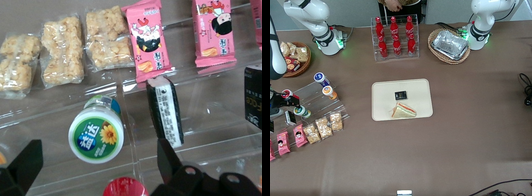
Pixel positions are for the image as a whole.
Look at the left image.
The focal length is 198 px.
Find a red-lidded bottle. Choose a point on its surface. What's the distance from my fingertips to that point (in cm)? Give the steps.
Where the fingertips would meet: pixel (101, 141), depth ≈ 15.5 cm
Red-lidded bottle: pixel (124, 188), depth ≈ 20.4 cm
Forward = object depth - fingertip depth = 20.4 - 15.5 = 4.9 cm
Right of the fingertips ≈ 2.1 cm
Down from the fingertips ≈ 6.6 cm
Distance = sqrt(forward^2 + right^2 + down^2) = sqrt(4.9^2 + 2.1^2 + 6.6^2) = 8.5 cm
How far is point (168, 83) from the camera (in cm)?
21.6
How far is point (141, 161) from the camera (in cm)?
36.4
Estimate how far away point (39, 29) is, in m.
0.35
